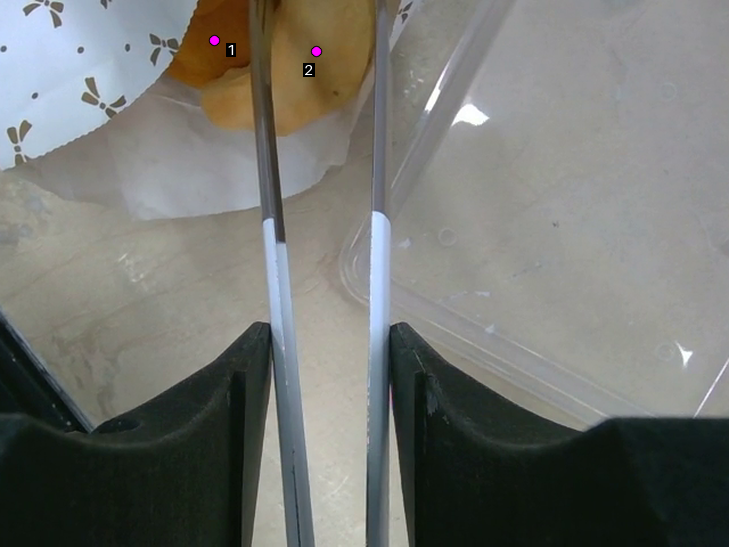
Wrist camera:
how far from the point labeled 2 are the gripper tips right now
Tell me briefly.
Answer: Close to 14.9 centimeters.
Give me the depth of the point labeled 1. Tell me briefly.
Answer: Roughly 25.1 centimeters from the viewpoint.
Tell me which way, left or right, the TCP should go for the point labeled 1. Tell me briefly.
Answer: Left!
